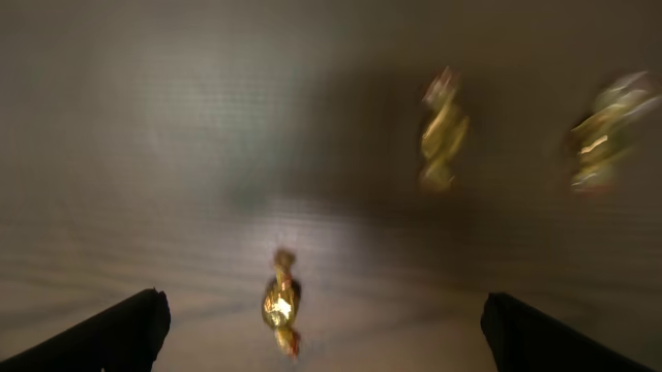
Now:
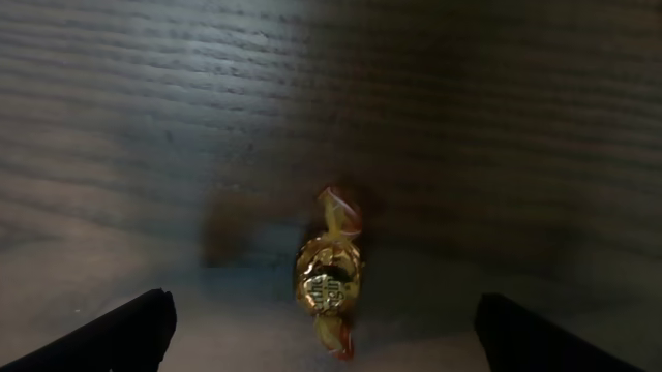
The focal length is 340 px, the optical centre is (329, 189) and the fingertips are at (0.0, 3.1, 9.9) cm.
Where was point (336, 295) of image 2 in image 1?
[283, 318]
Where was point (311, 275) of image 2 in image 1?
[270, 308]
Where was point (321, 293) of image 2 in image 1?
[275, 318]
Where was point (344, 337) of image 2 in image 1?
[293, 342]
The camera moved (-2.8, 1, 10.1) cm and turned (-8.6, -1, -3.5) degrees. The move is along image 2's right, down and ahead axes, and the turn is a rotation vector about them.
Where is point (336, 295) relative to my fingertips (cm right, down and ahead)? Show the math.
Match in image 1: (283, 318)
Lens distortion: small
With the camera's turn undone = (283, 318) rotated by (8.6, 1, 3.5) degrees = (285, 259)
Disparity in x = 285 - 336 = -51 px
Pixels from centre = 285 - 329 = -44 px
Depth = (focal length * move right - pixels from centre * move ahead) / disparity = (340 * (-2.8) - (-44) * 10.1) / (-51) = (-952 - (-444.4)) / (-51) = -507.6 / (-51) = 10.0 cm
Right of the camera = (x - centre x) * depth / focal length = (336 - 329) * 10.0 / 340 = 0.2 cm
Down from the camera = (y - centre y) * depth / focal length = (295 - 189) * 10.0 / 340 = 3.1 cm
Offset = (right, down, depth) - fingertips = (0.2, 3.1, 10.0) - (0.0, 3.1, 9.9) = (0.2, 0.0, 0.1) cm
Is that point where the fingertips would close? yes
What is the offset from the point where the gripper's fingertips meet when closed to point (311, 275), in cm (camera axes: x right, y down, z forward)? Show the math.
Match in image 1: (270, 308)
Lens distortion: small
With the camera's turn undone = (270, 308) rotated by (8.6, 1, 3.5) degrees = (273, 250)
Disparity in x = 273 - 311 = -38 px
Pixels from centre = 273 - 329 = -56 px
Depth = (focal length * move right - pixels from centre * move ahead) / disparity = (340 * (-2.8) - (-56) * 10.1) / (-38) = (-952 - (-565.6)) / (-38) = -386.4 / (-38) = 10.2 cm
Right of the camera = (x - centre x) * depth / focal length = (311 - 329) * 10.2 / 340 = -0.5 cm
Down from the camera = (y - centre y) * depth / focal length = (275 - 189) * 10.2 / 340 = 2.6 cm
Offset = (right, down, depth) - fingertips = (-0.5, 2.6, 10.2) - (0.0, 3.1, 9.9) = (-0.5, -0.5, 0.3) cm
Is that point where the fingertips would close? yes
